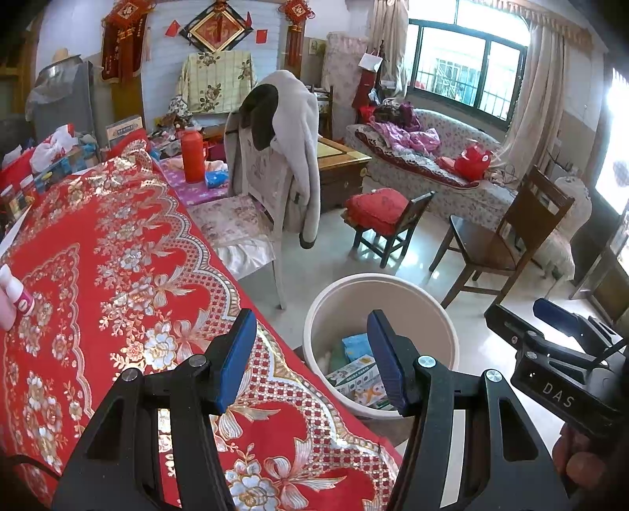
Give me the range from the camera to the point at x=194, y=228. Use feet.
The distance between the lens and the point at x=194, y=228 is 1.4 feet.
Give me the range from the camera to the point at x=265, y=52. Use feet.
The distance between the lens and the point at x=265, y=52 is 7.1 feet.
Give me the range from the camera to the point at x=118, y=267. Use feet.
The distance between the lens and the point at x=118, y=267 is 1.1 feet.
